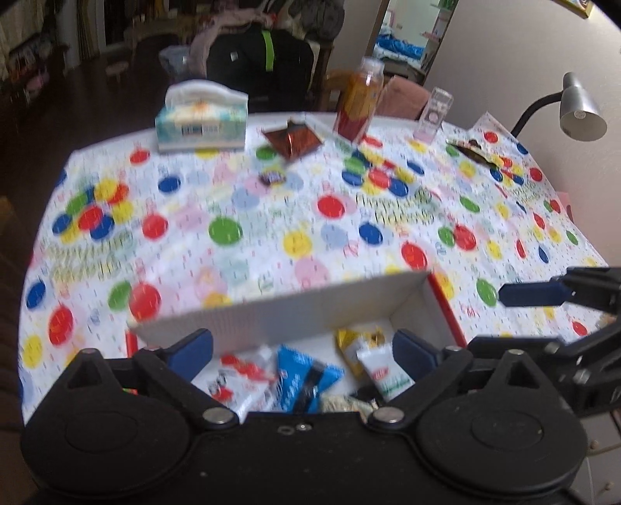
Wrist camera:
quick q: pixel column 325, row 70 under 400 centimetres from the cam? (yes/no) Yes.
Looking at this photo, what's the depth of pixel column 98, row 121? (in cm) I'd estimate 161.8 centimetres.
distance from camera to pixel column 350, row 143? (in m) Roughly 0.526 metres.
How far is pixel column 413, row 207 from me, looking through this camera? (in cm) It's roughly 48.3 centimetres from the lens.
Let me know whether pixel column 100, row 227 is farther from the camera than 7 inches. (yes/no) Yes.
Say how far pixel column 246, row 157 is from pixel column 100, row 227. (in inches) Approximately 10.6 inches.
